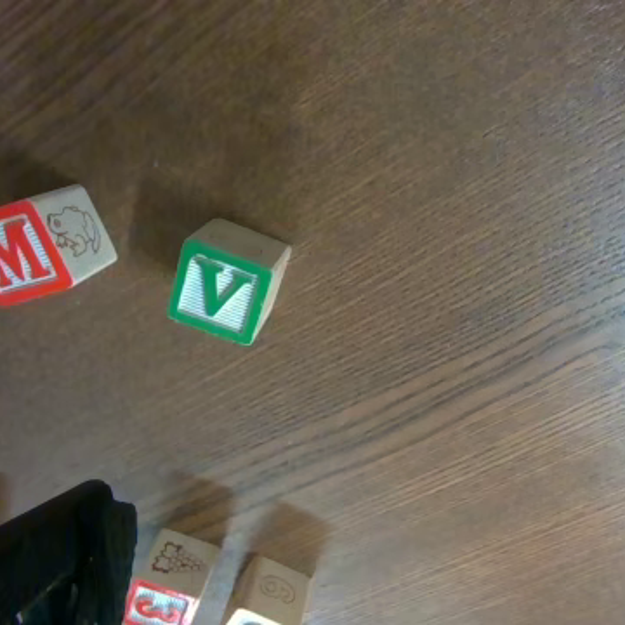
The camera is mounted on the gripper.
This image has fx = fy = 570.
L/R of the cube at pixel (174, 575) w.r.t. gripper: left
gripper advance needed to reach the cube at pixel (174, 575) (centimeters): 10.4
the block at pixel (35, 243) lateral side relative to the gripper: left
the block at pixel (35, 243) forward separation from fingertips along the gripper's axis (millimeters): 98
